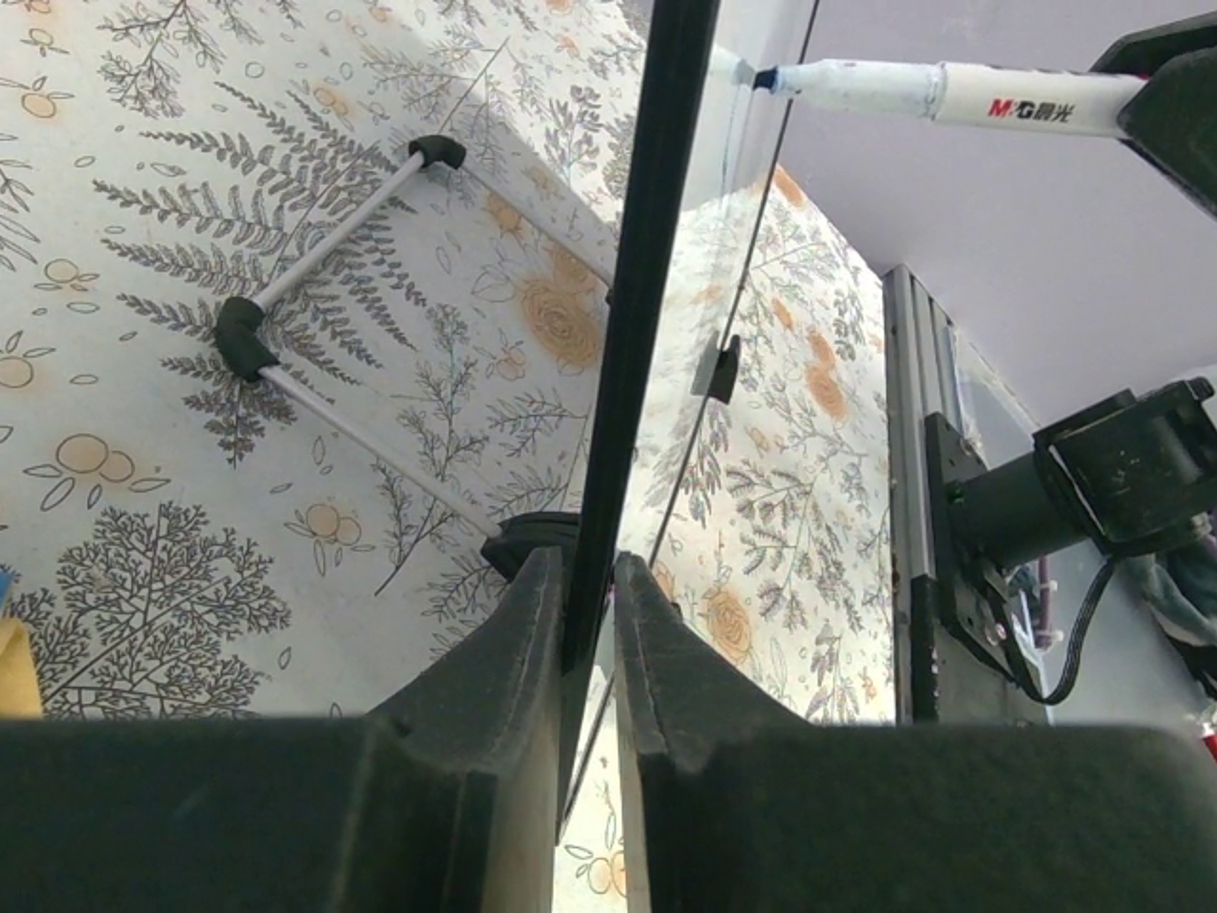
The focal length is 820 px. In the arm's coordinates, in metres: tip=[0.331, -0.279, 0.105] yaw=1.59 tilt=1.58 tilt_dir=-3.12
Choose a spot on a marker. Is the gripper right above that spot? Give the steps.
Marker: pixel (951, 94)
Going straight down, the gripper lands at: (355, 727)
Gap right in the image ≈ 0.007 m
Gap up in the image ≈ 0.056 m
Image right, in the arm's axes = (cos(yaw), sin(yaw)) = (cos(1.59), sin(1.59)) = (-0.019, 1.000)
Image up, in the arm's axes = (-sin(yaw), cos(yaw)) = (-1.000, -0.019)
Move = gap right × image right + gap up × image up = 0.007 × (-0.019, 1.000) + 0.056 × (-1.000, -0.019) = (-0.056, 0.006) m
Target = tip + move = (0.331, -0.279) + (-0.056, 0.006) = (0.275, -0.273) m
Length of the move = √((-0.056)² + 0.006²) = 0.056 m
Lined up (within 0.02 m)? 0.056 ≥ 0.02, so no
